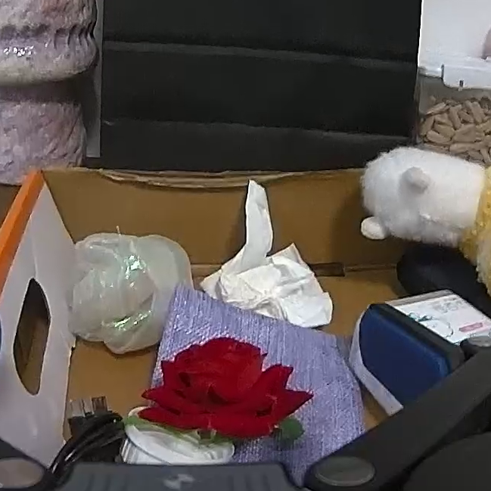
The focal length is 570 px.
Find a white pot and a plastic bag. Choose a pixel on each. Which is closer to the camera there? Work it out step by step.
White pot: pixel (175, 447), depth ≈ 17.9 cm
Plastic bag: pixel (125, 284), depth ≈ 25.0 cm
Comparison: 17.9 < 25.0
Closer: white pot
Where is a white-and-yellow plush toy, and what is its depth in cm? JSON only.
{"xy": [481, 231], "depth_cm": 26.5}
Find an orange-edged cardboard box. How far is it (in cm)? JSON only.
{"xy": [4, 246], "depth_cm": 23.1}
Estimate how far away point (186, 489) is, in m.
0.056
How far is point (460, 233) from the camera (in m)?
0.280
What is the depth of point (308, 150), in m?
0.457
